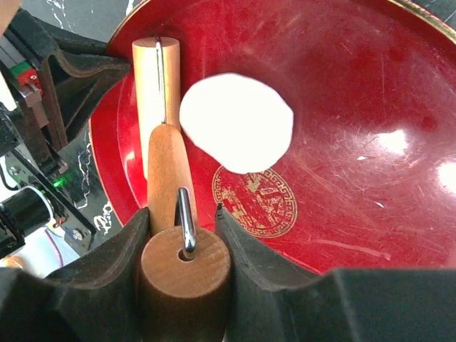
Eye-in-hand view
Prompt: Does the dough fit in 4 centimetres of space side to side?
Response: nope

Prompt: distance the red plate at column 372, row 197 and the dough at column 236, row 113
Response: 9.5 centimetres

